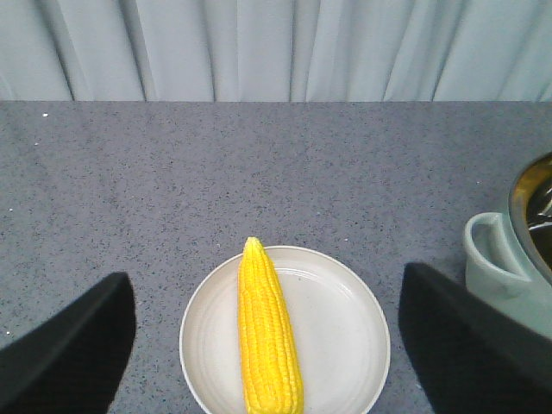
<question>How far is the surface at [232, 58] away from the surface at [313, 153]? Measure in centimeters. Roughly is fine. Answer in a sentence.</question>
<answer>They're about 21cm apart.</answer>
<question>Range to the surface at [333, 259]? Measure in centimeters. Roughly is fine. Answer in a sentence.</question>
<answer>It's roughly 46cm from the lens.</answer>
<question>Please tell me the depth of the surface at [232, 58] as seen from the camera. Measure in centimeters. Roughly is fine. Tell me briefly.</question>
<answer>Roughly 68cm.</answer>
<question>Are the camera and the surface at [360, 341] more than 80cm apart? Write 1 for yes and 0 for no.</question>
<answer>0</answer>
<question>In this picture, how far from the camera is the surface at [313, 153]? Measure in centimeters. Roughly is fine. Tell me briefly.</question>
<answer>About 63cm.</answer>
